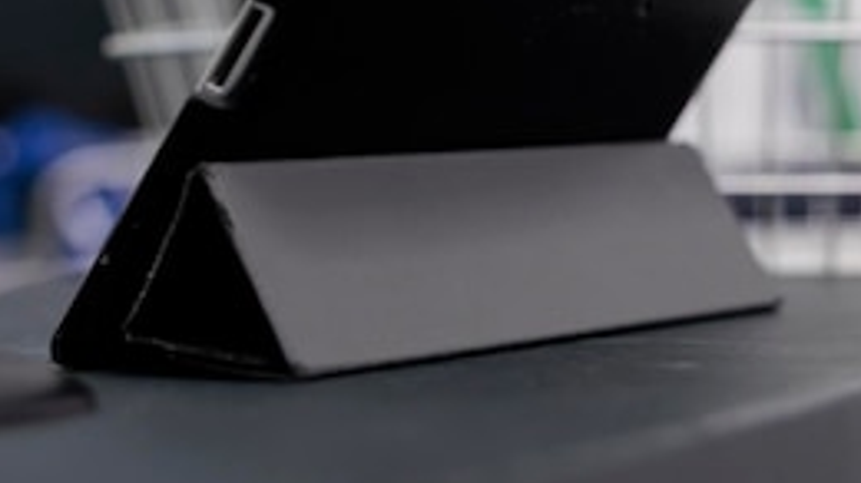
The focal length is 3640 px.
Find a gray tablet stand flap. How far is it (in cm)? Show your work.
Position in the image: (435, 256)
Edge pixels: (144, 289), (740, 229)
Span in the image = √((740 - 144)² + (289 - 229)²) = 599 px
Actual span ≈ 18.0 cm
Distance = focal length · actual span / span in the image = 3640 · 18.0 / 599 = 109.4 cm
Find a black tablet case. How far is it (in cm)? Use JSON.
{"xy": [478, 51], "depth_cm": 110.2}
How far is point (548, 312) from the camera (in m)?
1.120
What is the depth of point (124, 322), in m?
1.062
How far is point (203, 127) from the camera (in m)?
1.040
